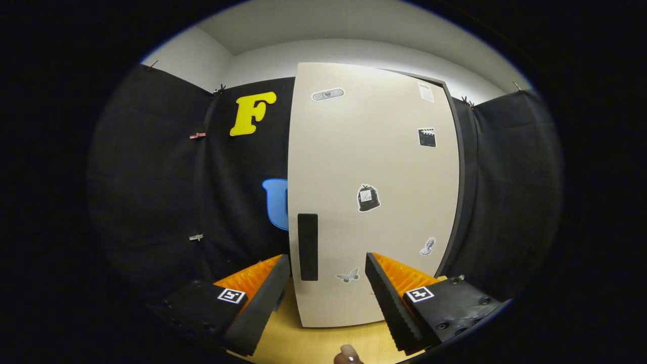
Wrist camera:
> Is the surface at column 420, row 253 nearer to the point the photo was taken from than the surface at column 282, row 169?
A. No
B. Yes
B. Yes
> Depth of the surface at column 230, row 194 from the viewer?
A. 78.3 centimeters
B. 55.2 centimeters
A. 78.3 centimeters
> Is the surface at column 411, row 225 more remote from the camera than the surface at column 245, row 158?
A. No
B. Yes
A. No
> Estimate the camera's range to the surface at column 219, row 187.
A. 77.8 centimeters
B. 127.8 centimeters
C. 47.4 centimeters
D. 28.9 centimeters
A. 77.8 centimeters
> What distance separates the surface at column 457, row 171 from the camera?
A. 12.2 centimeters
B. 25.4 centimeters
B. 25.4 centimeters
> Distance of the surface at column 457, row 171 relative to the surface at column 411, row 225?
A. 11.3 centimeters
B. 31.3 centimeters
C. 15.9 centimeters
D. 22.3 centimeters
C. 15.9 centimeters
